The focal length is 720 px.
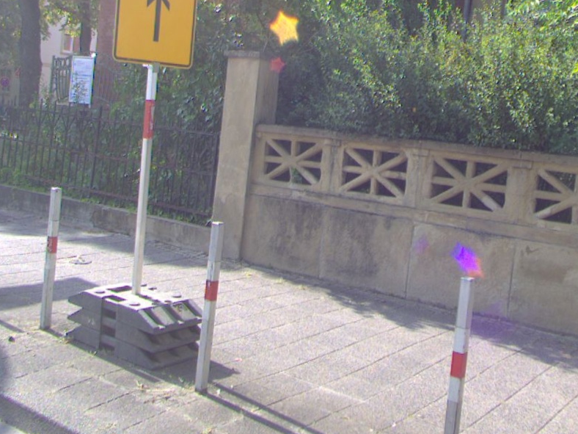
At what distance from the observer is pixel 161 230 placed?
8.07 m

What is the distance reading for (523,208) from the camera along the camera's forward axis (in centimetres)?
581

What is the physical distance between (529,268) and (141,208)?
452cm

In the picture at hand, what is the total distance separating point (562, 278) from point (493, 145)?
3.89 feet

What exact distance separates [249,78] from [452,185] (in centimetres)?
239

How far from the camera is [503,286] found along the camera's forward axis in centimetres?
594

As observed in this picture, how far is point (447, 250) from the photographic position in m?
6.18

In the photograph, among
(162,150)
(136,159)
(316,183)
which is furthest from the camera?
(136,159)

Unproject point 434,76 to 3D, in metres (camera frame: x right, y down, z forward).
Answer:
(1.31, -1.21, 6.34)

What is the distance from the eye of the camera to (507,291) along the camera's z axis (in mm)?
5883

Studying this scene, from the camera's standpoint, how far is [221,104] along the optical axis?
791 cm

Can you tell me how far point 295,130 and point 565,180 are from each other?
2584mm

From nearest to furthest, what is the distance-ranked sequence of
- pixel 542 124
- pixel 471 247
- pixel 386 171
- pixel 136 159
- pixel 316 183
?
pixel 542 124
pixel 471 247
pixel 386 171
pixel 316 183
pixel 136 159

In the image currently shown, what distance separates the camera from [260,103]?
7.30 meters

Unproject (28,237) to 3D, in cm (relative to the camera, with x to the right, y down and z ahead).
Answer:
(-276, 19, 800)

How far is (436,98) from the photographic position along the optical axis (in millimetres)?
6494

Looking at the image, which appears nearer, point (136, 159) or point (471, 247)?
point (471, 247)

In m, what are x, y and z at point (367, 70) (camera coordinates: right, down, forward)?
(0.70, -1.27, 6.40)

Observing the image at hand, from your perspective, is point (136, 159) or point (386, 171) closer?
point (386, 171)

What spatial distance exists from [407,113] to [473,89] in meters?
0.68

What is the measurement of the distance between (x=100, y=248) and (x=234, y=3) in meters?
2.84

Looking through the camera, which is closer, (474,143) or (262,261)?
(474,143)

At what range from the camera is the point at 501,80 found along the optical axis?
5.93m
